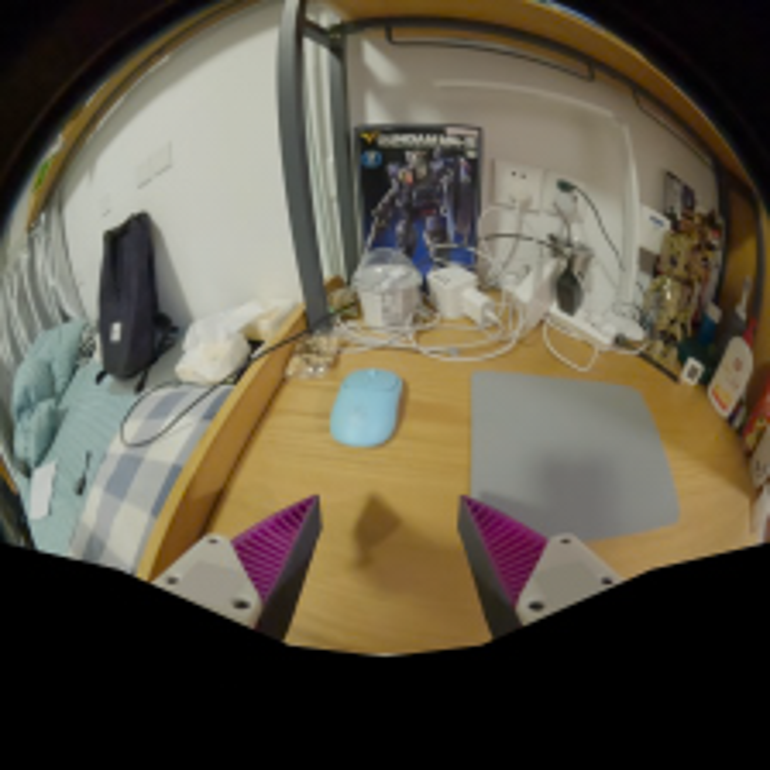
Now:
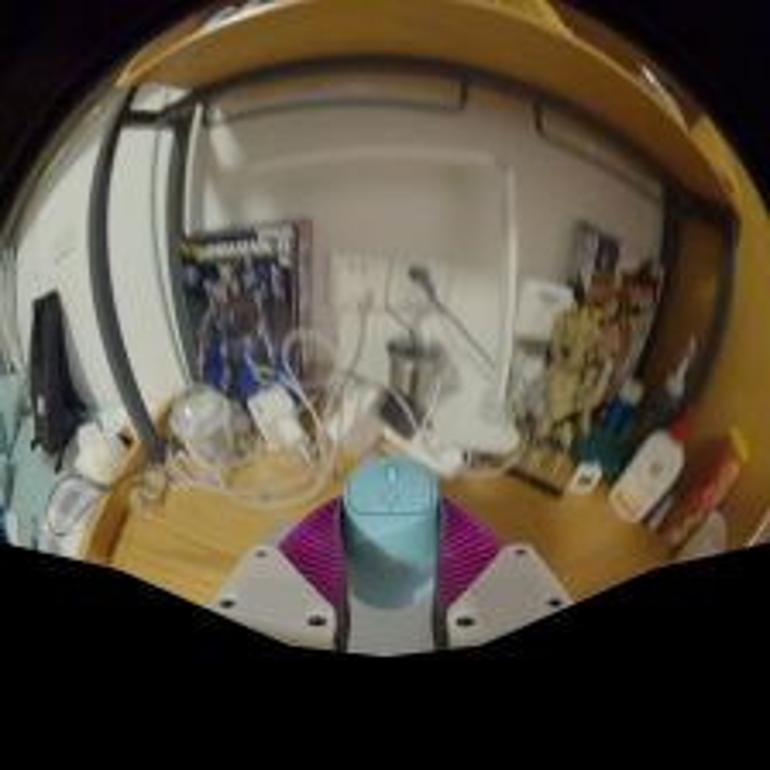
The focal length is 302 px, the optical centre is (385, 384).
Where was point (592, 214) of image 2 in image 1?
[673, 168]
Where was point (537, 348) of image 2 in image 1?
[647, 265]
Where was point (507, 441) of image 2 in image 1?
[636, 333]
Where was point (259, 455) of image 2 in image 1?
[439, 322]
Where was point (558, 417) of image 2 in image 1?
[671, 316]
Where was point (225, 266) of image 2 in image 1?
[412, 152]
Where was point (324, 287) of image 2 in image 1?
[490, 186]
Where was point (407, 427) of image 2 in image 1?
[574, 301]
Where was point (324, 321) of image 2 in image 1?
[488, 215]
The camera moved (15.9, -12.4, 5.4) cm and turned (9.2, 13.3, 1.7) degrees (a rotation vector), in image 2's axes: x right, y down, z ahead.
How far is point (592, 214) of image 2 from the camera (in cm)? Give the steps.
In image 1: (673, 168)
Lens distortion: too large to triangulate
Estimated depth ≈ 34.5 cm
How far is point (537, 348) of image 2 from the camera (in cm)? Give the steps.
In image 1: (647, 265)
Lens distortion: too large to triangulate
Estimated depth ≈ 49.9 cm
